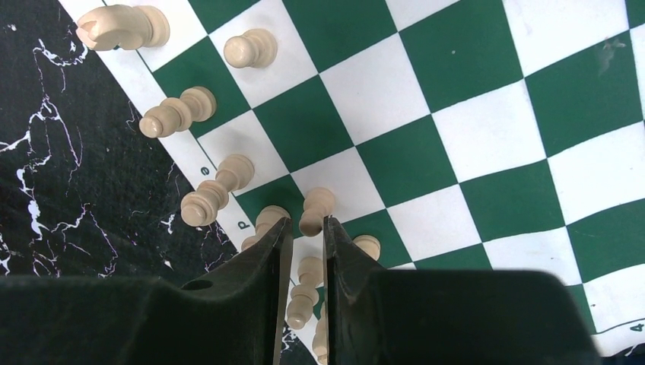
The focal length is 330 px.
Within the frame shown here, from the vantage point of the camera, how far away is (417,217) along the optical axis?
0.168 m

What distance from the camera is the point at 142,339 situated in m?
0.036

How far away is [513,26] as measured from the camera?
0.405 feet

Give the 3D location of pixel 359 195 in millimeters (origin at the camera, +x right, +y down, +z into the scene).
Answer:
(18, 5, 168)

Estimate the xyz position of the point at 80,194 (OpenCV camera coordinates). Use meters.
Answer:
(-0.153, 0.005, 0.206)

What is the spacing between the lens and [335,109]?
0.151 meters

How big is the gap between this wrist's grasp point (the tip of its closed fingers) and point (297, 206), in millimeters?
31

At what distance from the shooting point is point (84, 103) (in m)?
0.175

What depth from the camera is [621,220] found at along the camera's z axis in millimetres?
149

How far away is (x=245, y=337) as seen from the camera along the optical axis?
2.66 inches

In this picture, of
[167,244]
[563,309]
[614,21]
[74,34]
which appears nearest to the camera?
[563,309]

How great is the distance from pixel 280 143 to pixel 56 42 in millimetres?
122

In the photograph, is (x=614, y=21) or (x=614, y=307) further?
(x=614, y=307)

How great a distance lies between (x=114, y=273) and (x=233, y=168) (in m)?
0.147

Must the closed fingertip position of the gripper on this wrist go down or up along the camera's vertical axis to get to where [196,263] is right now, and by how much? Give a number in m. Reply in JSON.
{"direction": "down", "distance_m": 0.033}

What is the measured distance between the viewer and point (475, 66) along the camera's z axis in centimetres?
13.2

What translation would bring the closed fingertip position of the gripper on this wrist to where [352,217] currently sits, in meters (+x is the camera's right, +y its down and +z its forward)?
(0.023, -0.001, 0.026)

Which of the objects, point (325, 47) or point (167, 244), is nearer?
point (325, 47)

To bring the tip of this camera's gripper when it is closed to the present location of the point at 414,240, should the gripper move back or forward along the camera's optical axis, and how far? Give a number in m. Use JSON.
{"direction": "forward", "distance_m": 0.026}

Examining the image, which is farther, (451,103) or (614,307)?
(614,307)

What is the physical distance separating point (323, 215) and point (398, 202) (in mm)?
38

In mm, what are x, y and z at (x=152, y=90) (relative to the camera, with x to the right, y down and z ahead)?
(-85, -48, 163)

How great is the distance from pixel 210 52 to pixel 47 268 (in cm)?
22.3

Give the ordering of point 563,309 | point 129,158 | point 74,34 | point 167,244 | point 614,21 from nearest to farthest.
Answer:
point 563,309 < point 614,21 < point 74,34 < point 129,158 < point 167,244

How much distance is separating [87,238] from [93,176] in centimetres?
5.4

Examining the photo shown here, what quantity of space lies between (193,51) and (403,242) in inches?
5.53

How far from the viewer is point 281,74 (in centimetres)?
14.8
